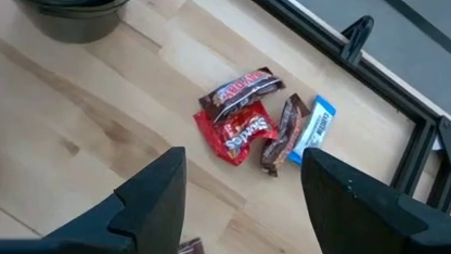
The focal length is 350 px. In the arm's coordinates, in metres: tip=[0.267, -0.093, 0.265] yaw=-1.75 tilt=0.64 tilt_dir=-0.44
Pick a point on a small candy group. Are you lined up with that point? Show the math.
Small candy group: at (261, 121)
Going straight down, the gripper lands at: (181, 190)
Error right in the image ≈ 0.087 m
Error up in the image ≈ 0.077 m
Image right, in the arm's axes = (cos(yaw), sin(yaw)) = (cos(-1.75), sin(-1.75)) = (-0.178, -0.984)
Image up, in the arm's axes = (-sin(yaw), cos(yaw)) = (0.984, -0.178)
Move = error right × image right + error up × image up = 0.087 × (-0.178, -0.984) + 0.077 × (0.984, -0.178) = (0.060, -0.099) m
New position = tip + move = (0.267, -0.093) + (0.060, -0.099) = (0.327, -0.192) m
Distance to move = √(0.060² + (-0.099)²) = 0.116 m
Lined up (within 0.02 m)? 0.116 ≥ 0.02, so no
